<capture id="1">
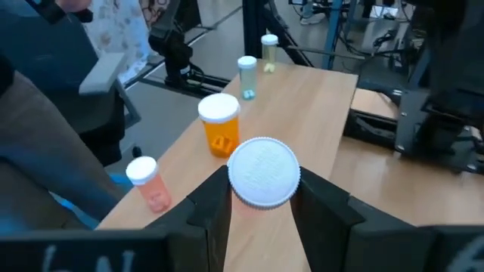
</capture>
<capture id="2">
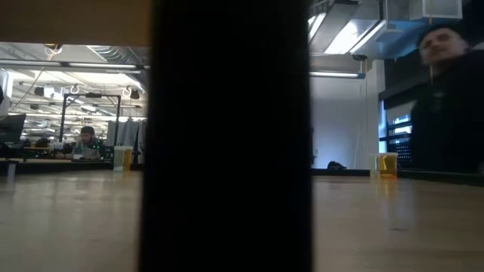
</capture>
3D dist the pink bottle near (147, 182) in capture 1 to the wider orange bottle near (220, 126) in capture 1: 9 centimeters
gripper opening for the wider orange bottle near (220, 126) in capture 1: 4 centimeters
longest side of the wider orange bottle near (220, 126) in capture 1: 8 centimeters
